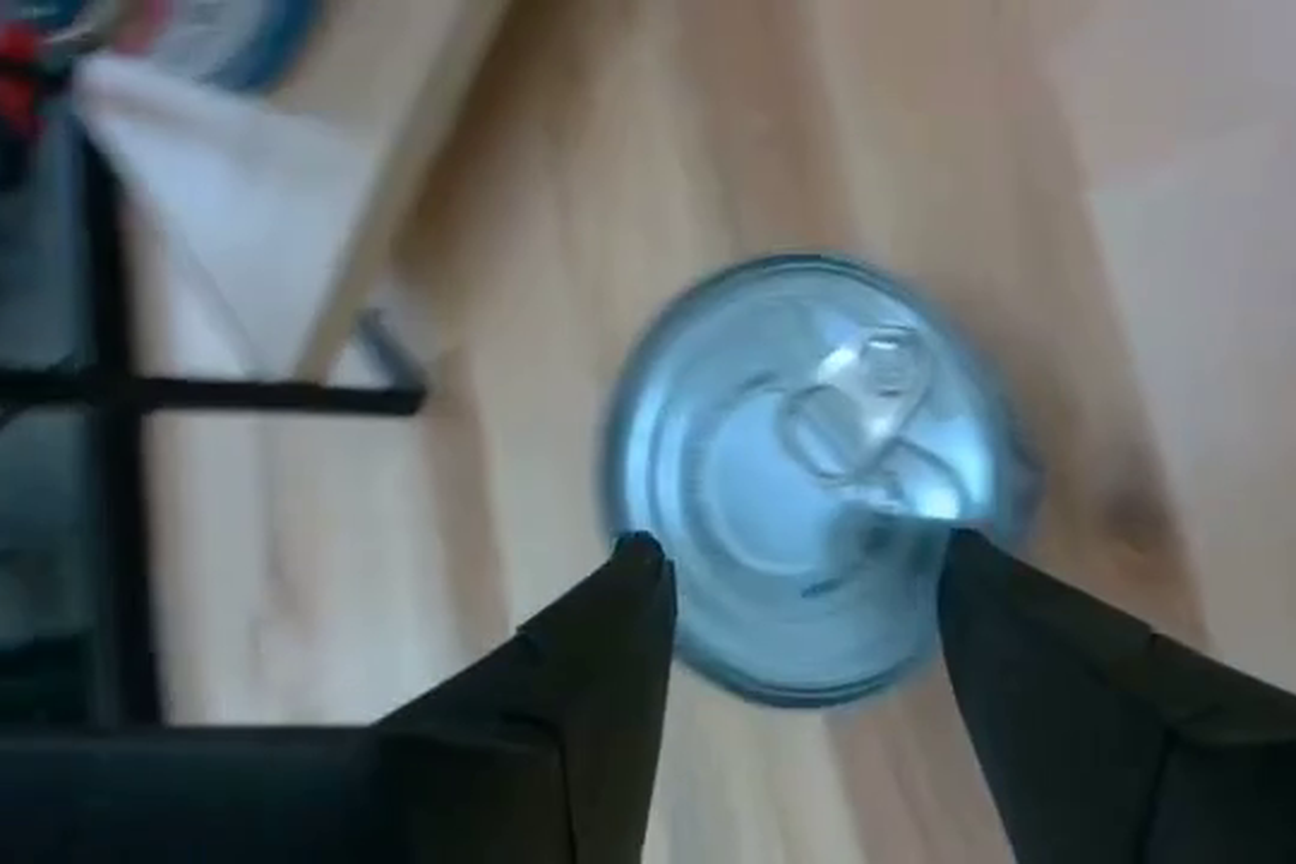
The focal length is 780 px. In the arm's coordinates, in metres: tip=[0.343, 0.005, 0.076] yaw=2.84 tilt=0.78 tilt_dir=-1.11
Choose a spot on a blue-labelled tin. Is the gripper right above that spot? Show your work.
Blue-labelled tin: pixel (812, 481)
Spot straight below the gripper: (857, 575)
Error right in the picture ≈ -0.006 m
Error up in the picture ≈ 0.015 m
Picture right, in the arm's axes = (cos(yaw), sin(yaw)) = (cos(2.84), sin(2.84)) = (-0.955, 0.297)
Picture up, in the arm's axes = (-sin(yaw), cos(yaw)) = (-0.297, -0.955)
Move = error right · picture right + error up · picture up = -0.006 · (-0.955, 0.297) + 0.015 · (-0.297, -0.955) = (0.001, -0.016) m
New position = tip + move = (0.343, 0.005) + (0.001, -0.016) = (0.344, -0.011) m
Distance to move = √(0.001² + (-0.016)²) = 0.016 m
Lined up (within 0.02 m)? 0.016 < 0.02, so yes
